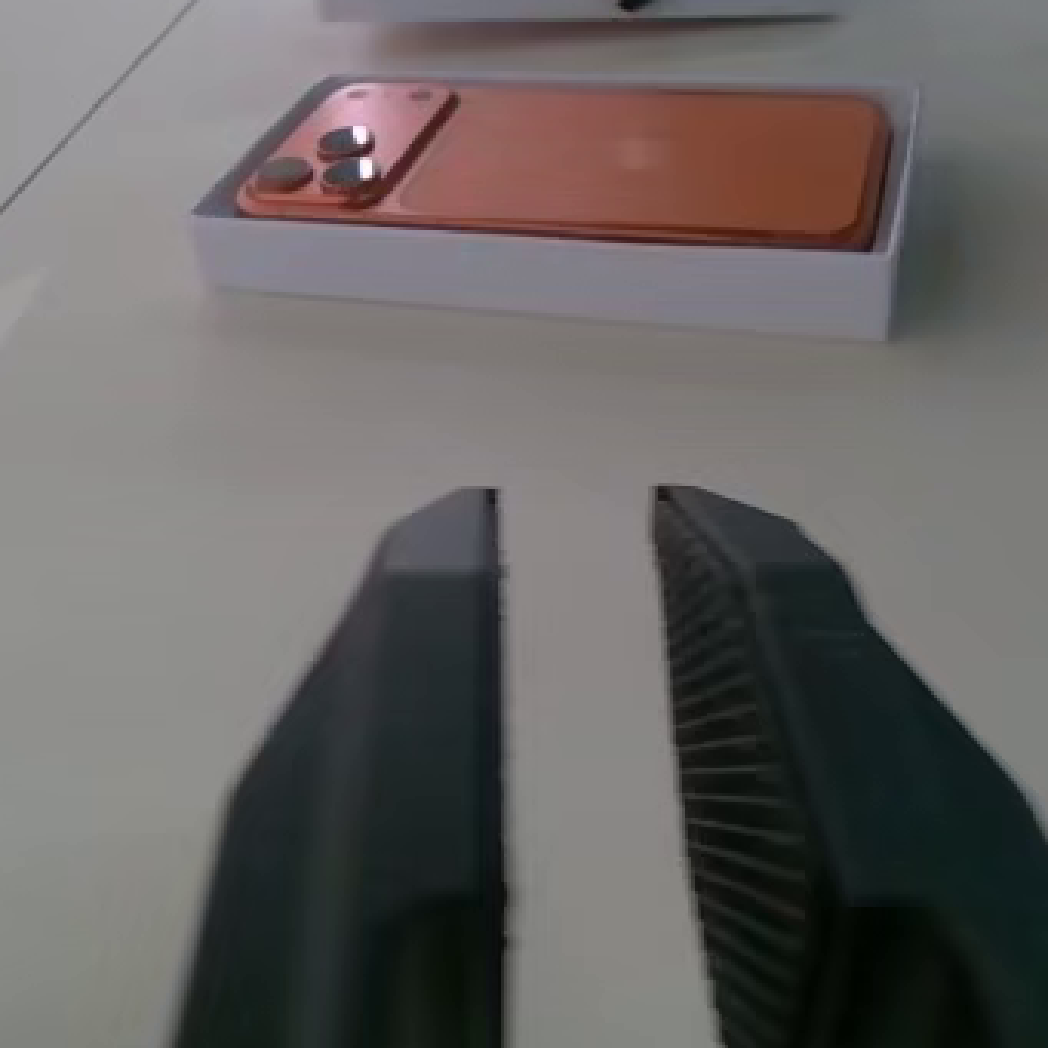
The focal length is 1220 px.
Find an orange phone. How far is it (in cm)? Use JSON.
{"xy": [723, 192], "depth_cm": 28.3}
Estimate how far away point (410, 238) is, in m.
0.292
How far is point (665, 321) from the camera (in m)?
0.282
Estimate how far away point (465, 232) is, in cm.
29.0
